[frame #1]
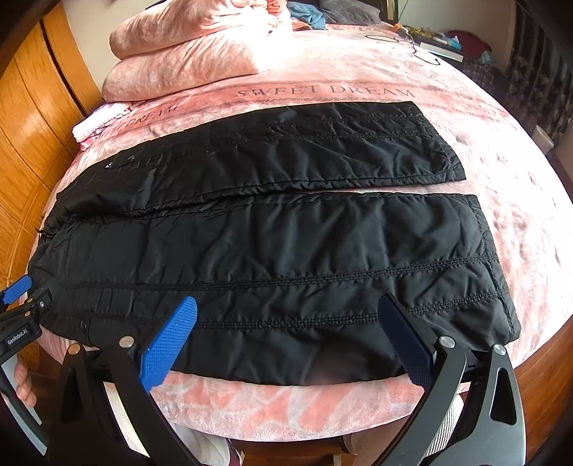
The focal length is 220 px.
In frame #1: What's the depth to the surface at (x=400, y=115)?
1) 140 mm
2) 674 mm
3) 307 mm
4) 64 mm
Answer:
3) 307 mm
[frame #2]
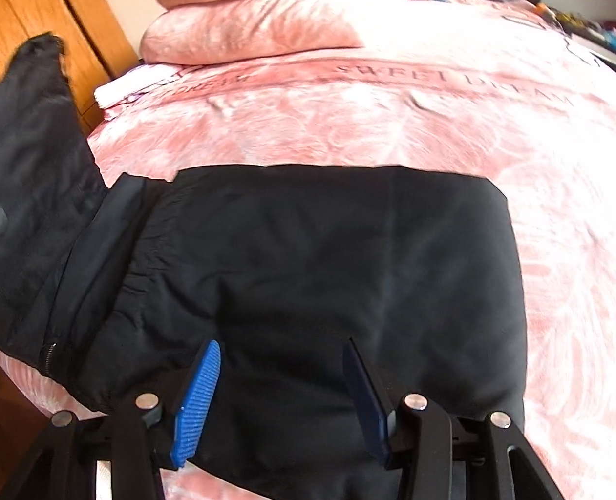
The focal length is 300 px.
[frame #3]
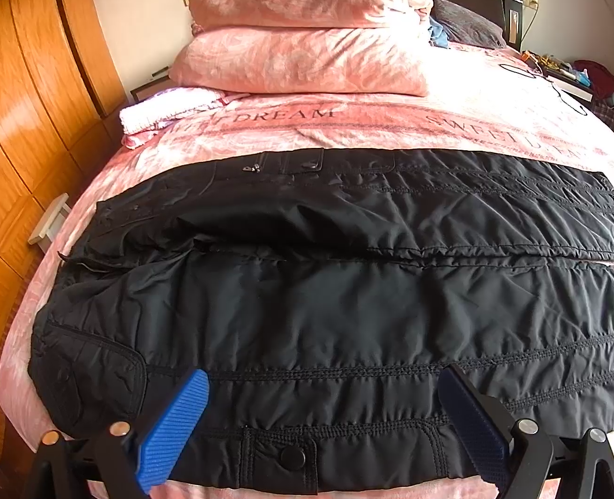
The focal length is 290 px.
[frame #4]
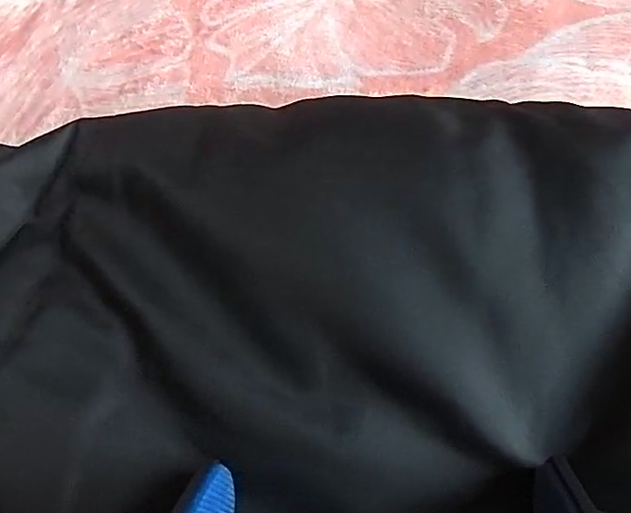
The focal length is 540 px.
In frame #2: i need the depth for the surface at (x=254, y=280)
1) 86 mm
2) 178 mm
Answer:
2) 178 mm
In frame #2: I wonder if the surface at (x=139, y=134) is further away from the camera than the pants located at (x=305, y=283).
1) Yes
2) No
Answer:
1) Yes
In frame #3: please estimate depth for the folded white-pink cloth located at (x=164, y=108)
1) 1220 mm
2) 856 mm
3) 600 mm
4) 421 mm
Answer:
3) 600 mm
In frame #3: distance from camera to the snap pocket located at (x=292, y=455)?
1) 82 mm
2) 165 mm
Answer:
2) 165 mm
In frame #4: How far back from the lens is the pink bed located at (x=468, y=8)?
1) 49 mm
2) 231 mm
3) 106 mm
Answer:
2) 231 mm
